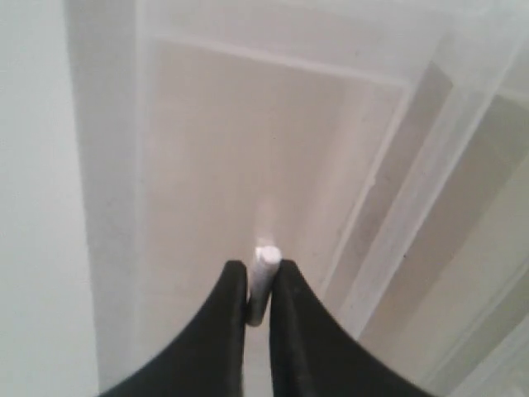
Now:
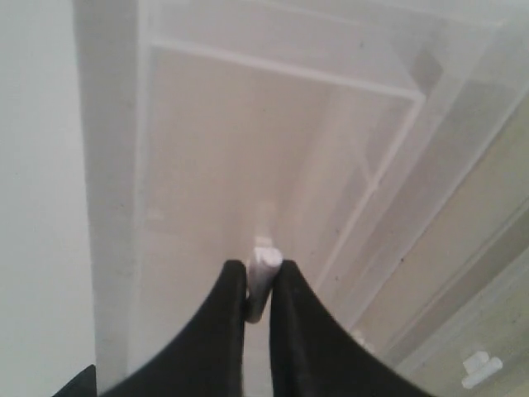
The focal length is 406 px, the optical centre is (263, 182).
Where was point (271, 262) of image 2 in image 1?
moved
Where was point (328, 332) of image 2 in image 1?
on the gripper
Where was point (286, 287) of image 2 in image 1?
on the gripper
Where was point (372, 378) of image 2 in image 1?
on the gripper
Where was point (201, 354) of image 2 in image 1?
on the gripper
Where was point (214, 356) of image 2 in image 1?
on the gripper
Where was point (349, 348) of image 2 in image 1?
on the gripper
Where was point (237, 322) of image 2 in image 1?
on the gripper
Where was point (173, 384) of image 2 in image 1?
on the gripper
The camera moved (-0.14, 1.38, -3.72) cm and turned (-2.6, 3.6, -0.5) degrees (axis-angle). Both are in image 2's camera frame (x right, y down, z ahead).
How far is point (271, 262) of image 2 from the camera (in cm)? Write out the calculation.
Same point in image 1: it moved, so can't triangulate
Depth by eye ≈ 10.6 cm
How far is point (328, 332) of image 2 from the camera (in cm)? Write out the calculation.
Same point in image 1: it moves with the camera, so can't triangulate
Depth by eye ≈ 8.0 cm
